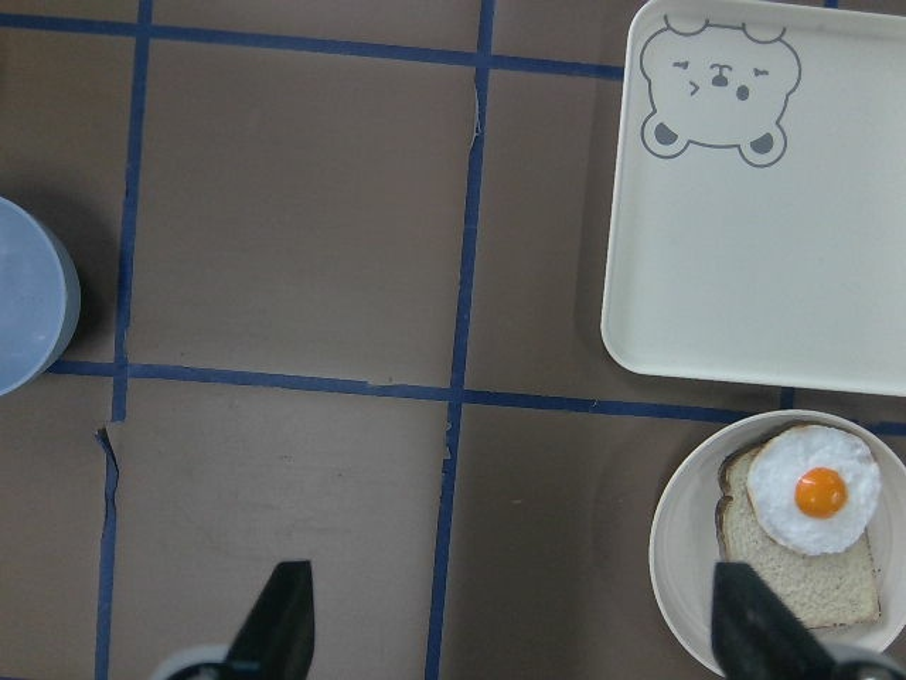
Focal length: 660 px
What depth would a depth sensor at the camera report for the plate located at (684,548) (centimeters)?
Maybe 47.4 cm.

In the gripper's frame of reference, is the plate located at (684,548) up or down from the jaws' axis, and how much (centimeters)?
Move the gripper 12.6 cm down.

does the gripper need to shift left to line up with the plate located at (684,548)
nope

